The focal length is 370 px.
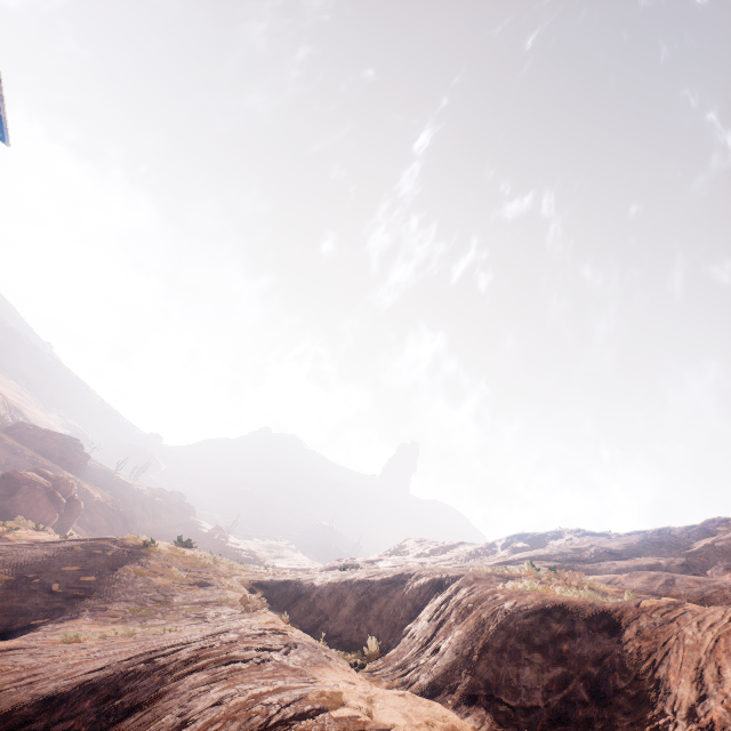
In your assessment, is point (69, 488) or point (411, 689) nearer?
point (411, 689)

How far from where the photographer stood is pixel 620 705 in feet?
17.0

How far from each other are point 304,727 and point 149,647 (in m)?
5.18

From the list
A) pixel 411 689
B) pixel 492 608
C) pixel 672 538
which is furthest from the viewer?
pixel 672 538

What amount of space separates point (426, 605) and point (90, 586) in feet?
38.0

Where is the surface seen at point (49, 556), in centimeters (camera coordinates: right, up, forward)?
(-1216, -736, 1407)

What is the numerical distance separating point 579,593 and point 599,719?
13.6 ft

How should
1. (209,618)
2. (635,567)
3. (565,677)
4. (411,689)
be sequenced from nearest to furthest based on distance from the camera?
(565,677)
(411,689)
(209,618)
(635,567)

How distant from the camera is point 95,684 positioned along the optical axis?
181 inches

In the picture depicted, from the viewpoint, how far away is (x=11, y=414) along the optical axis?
65250mm

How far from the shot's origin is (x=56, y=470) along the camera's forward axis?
56562 mm

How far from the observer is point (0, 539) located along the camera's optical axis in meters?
19.8

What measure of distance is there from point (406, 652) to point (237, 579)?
10235 mm

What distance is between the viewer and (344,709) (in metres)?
2.82

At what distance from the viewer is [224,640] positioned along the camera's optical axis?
5.32 metres

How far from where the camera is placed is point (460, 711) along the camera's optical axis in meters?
5.80

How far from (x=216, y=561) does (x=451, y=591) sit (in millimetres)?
12987

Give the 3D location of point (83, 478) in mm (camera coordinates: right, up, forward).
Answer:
(-49348, -19719, 64062)

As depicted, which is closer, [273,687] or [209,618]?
[273,687]

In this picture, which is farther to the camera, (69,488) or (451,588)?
(69,488)

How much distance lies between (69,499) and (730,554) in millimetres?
55323

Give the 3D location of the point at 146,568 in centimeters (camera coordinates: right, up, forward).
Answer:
(-897, -832, 1499)

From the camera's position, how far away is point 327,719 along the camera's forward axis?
269 cm
